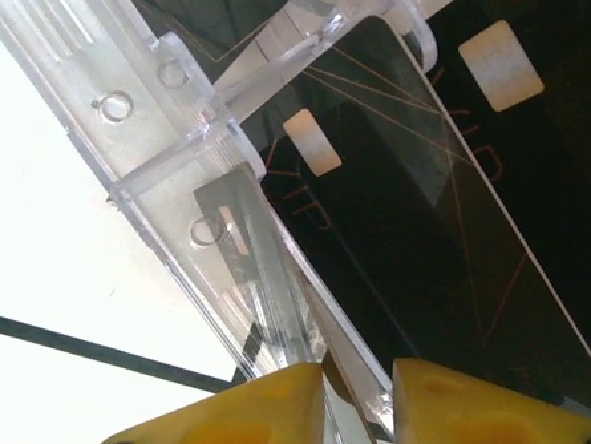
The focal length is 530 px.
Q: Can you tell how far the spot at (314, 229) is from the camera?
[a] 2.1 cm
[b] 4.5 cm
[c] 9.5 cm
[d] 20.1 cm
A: c
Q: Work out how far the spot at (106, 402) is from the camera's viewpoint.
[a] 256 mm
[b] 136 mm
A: b
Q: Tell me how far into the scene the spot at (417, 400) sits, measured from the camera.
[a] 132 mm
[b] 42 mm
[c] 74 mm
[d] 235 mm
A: c
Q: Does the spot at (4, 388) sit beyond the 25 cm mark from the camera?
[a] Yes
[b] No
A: b
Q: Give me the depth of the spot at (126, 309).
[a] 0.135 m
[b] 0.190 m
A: a
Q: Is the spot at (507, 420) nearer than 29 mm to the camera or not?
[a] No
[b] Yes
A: a
